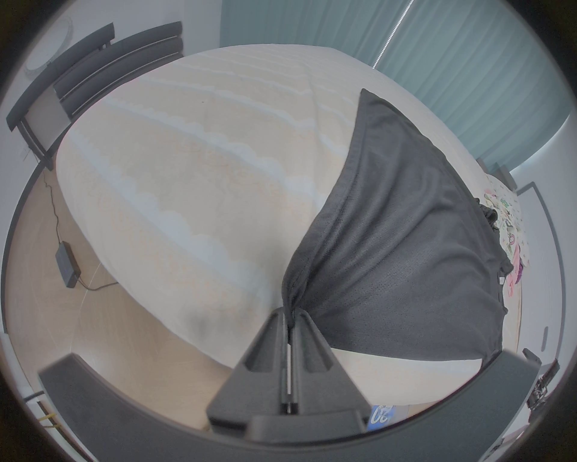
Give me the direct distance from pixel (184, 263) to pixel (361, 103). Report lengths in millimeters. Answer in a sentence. The real-world distance between pixel (184, 263) and pixel (361, 103) is approximately 326 millimeters.
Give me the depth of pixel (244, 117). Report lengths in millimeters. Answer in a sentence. Relative to the camera, pixel (244, 117) sits at a depth of 133 millimeters.
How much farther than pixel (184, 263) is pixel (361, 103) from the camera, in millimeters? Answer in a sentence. The depth offset of pixel (361, 103) relative to pixel (184, 263) is 122 millimeters.
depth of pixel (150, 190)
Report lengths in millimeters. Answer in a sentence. The estimated depth of pixel (150, 190) from the camera is 88 millimeters.
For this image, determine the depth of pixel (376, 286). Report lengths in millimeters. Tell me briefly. Pixel (376, 286) appears at a camera distance of 108 millimeters.
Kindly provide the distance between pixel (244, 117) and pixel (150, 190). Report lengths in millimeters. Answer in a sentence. The direct distance between pixel (244, 117) and pixel (150, 190) works out to 111 millimeters.
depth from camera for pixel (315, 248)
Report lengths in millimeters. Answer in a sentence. The estimated depth of pixel (315, 248) from the camera is 99 millimeters.
